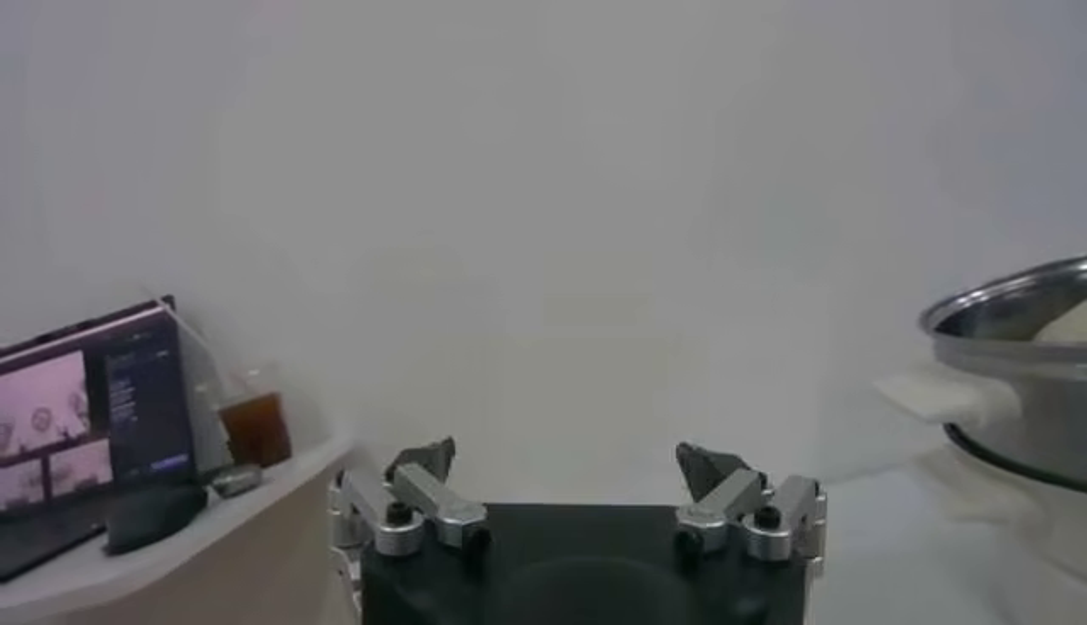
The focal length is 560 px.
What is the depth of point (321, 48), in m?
0.681
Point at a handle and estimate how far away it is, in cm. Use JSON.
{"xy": [941, 393], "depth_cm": 30.5}
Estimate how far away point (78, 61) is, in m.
0.729
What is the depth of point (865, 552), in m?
0.485
